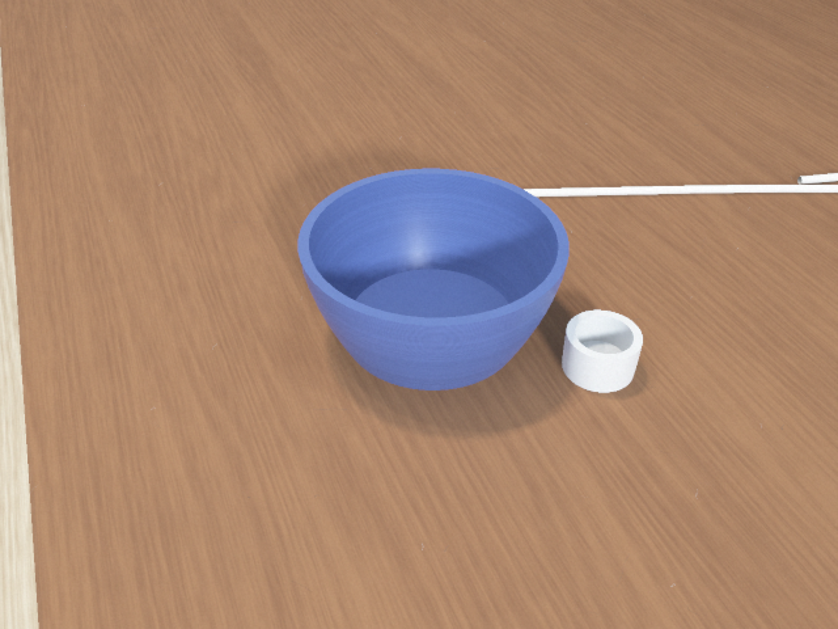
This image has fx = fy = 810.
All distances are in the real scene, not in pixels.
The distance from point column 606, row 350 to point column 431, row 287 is 95mm.
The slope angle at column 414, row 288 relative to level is 0 deg.
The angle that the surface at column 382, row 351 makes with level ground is 73 deg.
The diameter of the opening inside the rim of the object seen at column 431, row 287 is 112mm.
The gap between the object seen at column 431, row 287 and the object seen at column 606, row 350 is 12mm.
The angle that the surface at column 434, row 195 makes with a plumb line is 12 deg.
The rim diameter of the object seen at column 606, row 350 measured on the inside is 26mm.
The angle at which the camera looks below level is 40 deg.
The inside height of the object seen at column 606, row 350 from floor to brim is 16mm.
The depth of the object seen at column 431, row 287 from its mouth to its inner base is 49mm.
